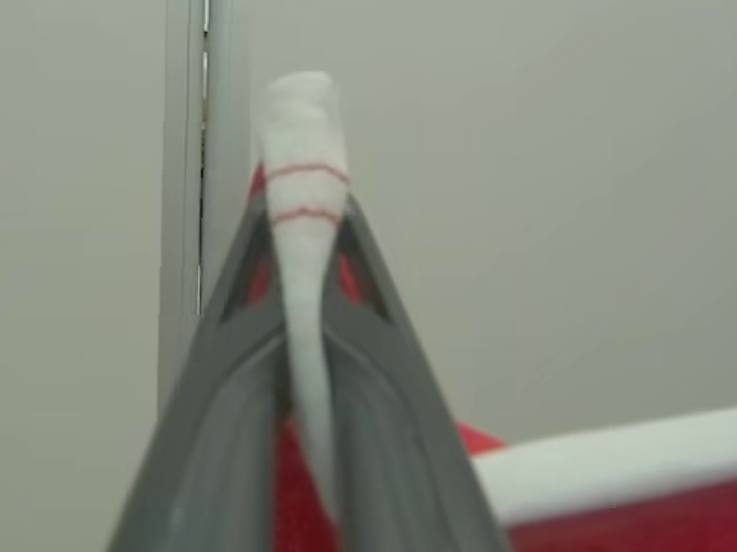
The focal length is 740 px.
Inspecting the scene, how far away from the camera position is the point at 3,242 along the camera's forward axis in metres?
0.546

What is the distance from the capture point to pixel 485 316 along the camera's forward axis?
709 mm

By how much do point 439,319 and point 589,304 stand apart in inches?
6.43

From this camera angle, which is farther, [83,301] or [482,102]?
[482,102]

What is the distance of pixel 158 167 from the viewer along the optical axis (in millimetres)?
583

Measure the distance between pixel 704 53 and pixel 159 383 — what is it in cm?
63.1

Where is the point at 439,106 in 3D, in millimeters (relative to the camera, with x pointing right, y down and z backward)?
(65, -154, -665)

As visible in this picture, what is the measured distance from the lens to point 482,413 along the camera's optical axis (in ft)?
2.356

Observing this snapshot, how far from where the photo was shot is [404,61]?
0.647m

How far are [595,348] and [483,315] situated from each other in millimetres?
131

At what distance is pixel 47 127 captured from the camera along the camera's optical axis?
0.546 metres

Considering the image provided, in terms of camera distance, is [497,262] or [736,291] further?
[736,291]

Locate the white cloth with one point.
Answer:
[300,153]

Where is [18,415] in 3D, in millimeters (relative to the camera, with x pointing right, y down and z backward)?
(-266, 106, -568)

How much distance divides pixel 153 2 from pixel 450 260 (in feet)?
1.127

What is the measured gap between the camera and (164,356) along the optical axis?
1.979 feet

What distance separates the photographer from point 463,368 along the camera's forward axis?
0.706 meters
